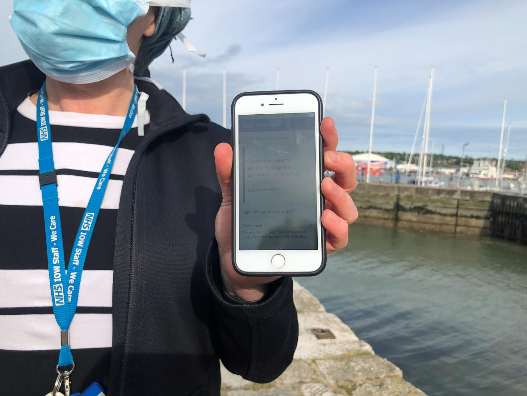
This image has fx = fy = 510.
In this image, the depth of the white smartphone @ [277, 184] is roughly 39.3 centimeters.
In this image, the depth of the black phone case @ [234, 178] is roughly 37.6 centimeters.
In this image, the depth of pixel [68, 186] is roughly 44.3 centimeters.
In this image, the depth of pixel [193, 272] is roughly 43.0 centimeters.
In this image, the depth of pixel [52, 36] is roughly 48.8 centimeters.
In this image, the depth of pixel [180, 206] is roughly 44.6 centimeters.
